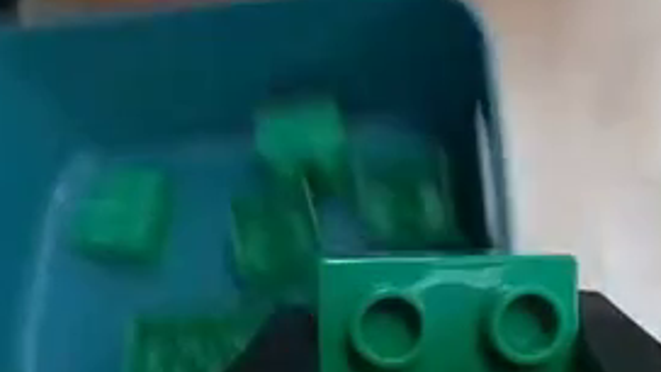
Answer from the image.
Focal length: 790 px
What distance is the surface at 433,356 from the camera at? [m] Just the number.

0.088

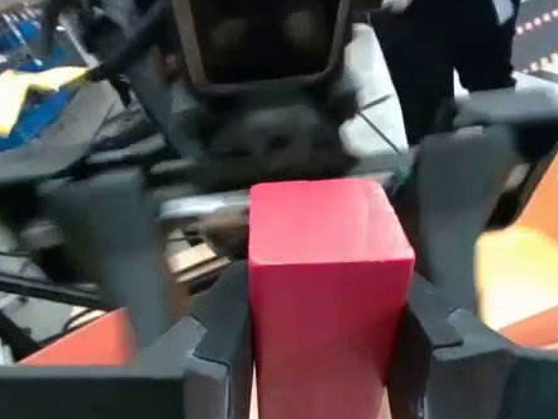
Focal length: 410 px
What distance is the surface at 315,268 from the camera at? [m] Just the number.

0.076

